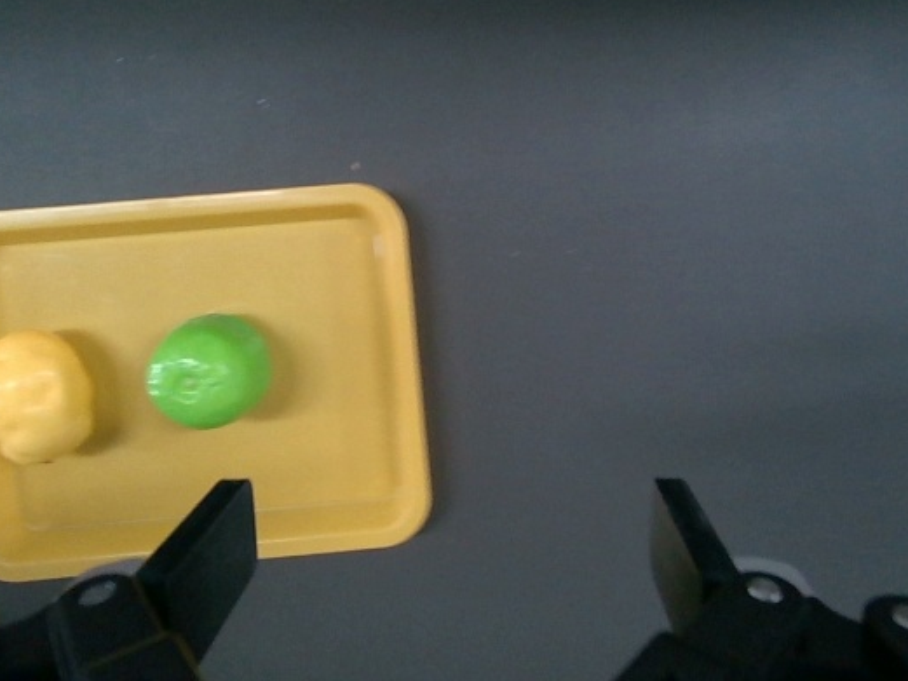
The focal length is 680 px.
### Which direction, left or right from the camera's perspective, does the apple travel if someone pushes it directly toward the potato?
left

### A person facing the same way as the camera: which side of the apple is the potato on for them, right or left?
left

